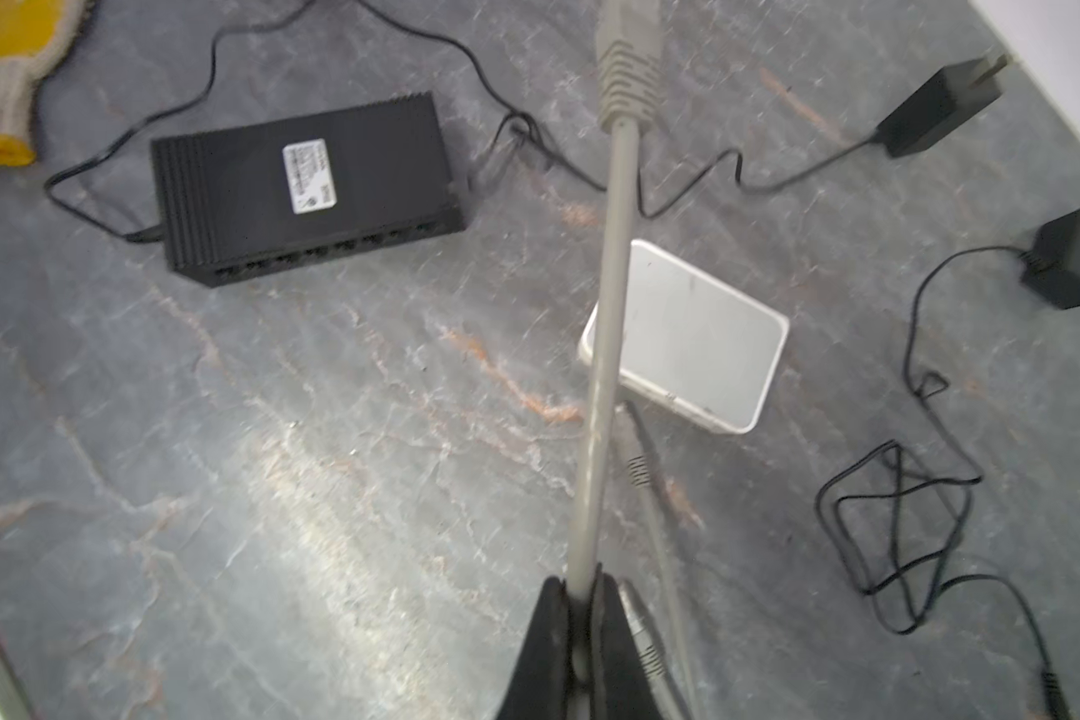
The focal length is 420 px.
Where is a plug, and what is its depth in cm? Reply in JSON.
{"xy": [961, 89], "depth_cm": 24.9}
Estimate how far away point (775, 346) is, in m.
0.236
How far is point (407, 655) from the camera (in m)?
0.209
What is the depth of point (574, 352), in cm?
24.4
